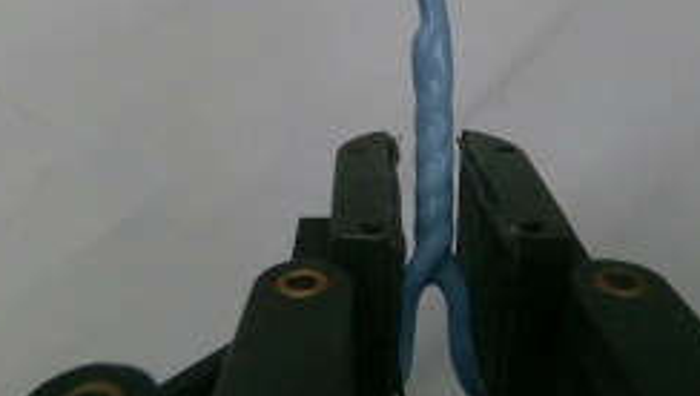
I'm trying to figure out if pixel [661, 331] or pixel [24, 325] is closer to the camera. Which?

pixel [661, 331]

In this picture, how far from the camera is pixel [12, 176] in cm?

16.4cm

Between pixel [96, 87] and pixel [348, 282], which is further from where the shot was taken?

pixel [96, 87]

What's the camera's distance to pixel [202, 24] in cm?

18.4cm

